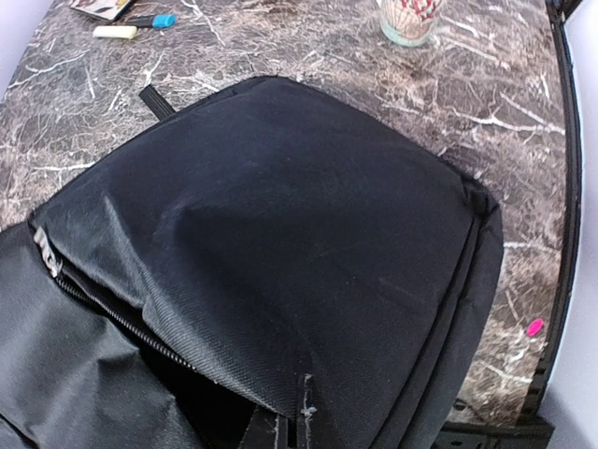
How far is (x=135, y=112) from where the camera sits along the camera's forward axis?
42.2cm

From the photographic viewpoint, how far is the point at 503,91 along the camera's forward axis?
0.35 m

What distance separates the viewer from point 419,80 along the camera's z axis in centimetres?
36.7

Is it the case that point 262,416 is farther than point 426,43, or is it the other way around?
point 426,43

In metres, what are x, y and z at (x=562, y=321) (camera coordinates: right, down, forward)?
(0.354, 0.125, 0.300)

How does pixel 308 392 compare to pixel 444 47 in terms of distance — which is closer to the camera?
pixel 308 392

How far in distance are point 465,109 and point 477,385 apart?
13.62 inches

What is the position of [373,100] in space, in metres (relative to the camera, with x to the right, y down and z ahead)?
(0.104, -0.156, 0.372)

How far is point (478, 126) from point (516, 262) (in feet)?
0.58

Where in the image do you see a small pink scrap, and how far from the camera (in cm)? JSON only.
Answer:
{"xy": [534, 325], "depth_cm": 30.6}

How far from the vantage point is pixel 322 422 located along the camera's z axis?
0.07 m

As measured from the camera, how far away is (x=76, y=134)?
1.433 ft

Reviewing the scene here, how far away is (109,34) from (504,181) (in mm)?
670

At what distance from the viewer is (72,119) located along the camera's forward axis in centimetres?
44.4

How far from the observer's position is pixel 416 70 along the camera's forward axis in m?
0.37

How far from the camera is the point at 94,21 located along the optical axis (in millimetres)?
476

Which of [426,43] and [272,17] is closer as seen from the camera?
[426,43]

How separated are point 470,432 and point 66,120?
771 millimetres
